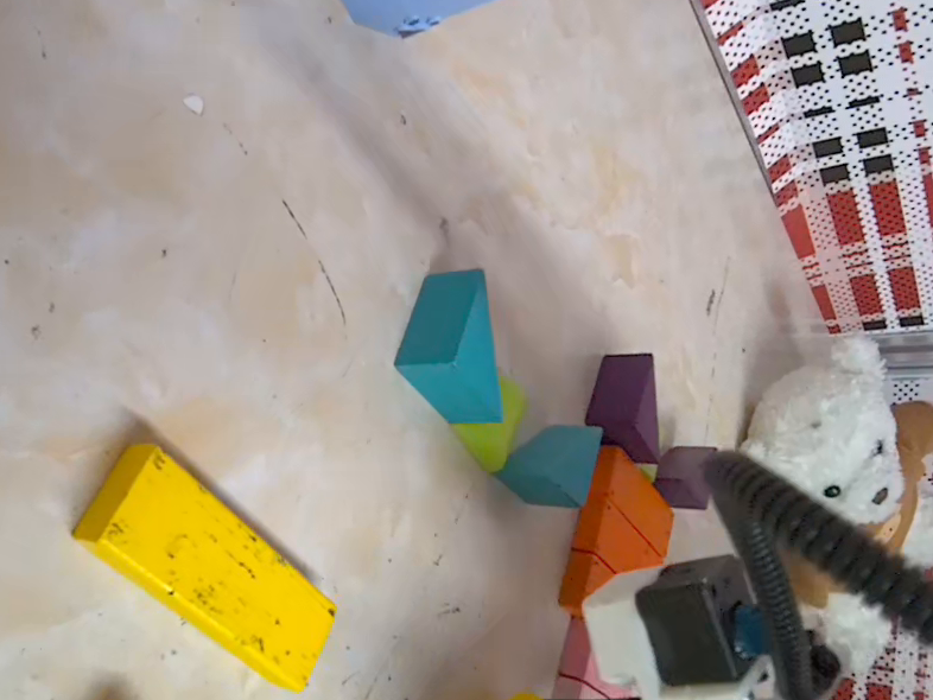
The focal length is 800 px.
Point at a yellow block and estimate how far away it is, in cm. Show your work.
Location: (163, 533)
Edge pixels: (182, 614), (246, 526)
Size in pixels = sqrt((246 - 182)^2 + (614 - 526)^2) = 109 px
Actual size: about 3.0 cm
Depth = focal length * actual size / size in pixels = 800 * 3.0 / 109 = 22.0 cm
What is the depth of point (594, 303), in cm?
44.1
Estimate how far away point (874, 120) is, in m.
0.658
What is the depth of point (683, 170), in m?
0.533
